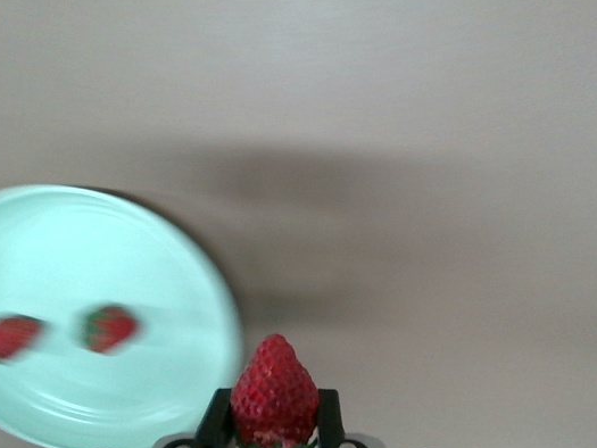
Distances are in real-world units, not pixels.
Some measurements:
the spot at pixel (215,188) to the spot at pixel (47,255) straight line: 0.121 metres
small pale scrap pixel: No small pale scrap visible
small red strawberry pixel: (273,395)
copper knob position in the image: Not in view
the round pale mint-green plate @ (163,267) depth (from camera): 0.288 metres
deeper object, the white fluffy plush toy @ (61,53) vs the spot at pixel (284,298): Not in frame
